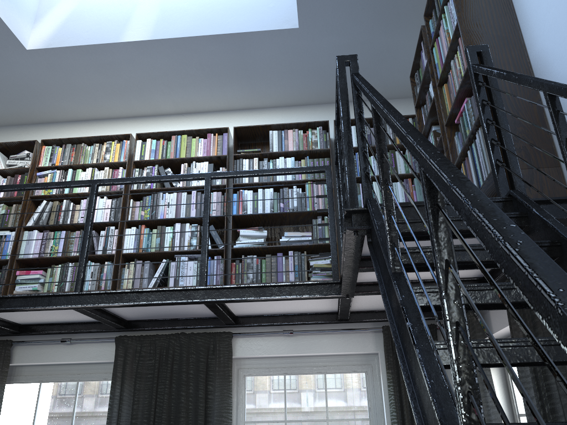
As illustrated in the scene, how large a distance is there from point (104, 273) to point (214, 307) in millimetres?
1174

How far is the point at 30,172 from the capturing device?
441 cm

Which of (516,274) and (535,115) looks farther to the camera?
(535,115)

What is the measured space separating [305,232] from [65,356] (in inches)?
86.8

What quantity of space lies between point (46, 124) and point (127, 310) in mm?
2408

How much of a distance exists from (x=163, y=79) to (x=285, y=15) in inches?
49.2

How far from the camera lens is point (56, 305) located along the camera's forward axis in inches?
125

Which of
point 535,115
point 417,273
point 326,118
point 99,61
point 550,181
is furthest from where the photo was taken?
point 326,118

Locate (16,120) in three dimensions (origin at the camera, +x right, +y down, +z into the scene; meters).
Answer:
(-2.67, -0.73, 4.91)

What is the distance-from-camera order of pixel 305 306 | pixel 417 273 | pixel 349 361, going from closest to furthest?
pixel 417 273 → pixel 305 306 → pixel 349 361

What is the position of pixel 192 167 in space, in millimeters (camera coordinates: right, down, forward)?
(-796, -218, 4288)

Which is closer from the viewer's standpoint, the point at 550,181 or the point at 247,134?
the point at 550,181

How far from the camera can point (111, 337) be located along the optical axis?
3995 mm

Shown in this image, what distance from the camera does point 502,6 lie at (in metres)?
2.52

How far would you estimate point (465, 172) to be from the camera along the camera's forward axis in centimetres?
260

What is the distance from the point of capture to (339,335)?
12.6 feet

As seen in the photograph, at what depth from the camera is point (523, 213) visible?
71.5 inches

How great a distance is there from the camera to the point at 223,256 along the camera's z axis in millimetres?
4091

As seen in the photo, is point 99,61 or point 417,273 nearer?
point 417,273

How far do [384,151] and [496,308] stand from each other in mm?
570

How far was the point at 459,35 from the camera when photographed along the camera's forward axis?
8.55 feet

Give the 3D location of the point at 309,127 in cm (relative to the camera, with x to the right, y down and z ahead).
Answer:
(24, -59, 443)

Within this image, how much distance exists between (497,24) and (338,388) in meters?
2.80
